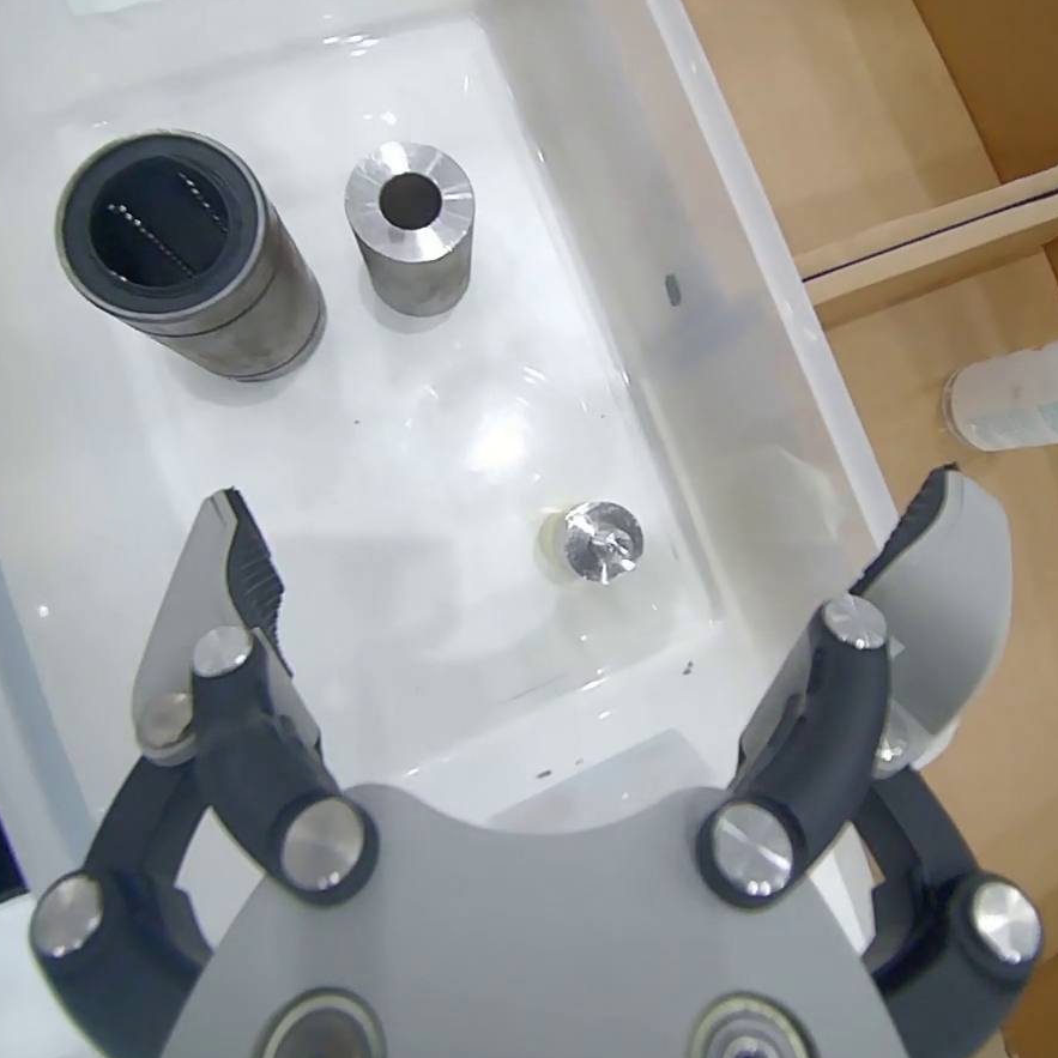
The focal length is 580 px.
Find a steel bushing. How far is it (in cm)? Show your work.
Pixel: (412, 225)
Endpoints: (351, 230), (472, 230)
Span in the image = 472 - 351 = 121 px
True span ≈ 3.5 cm
Distance from the camera = focal length × true span / span in the image = 580 × 3.5 / 121 = 16.8 cm
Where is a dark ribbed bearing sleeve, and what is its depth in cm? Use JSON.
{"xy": [183, 252], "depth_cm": 17.8}
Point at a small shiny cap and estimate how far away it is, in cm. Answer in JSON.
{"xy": [594, 544], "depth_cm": 17.4}
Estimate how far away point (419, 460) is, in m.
0.214
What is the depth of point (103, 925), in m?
0.060
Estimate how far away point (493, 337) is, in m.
0.223
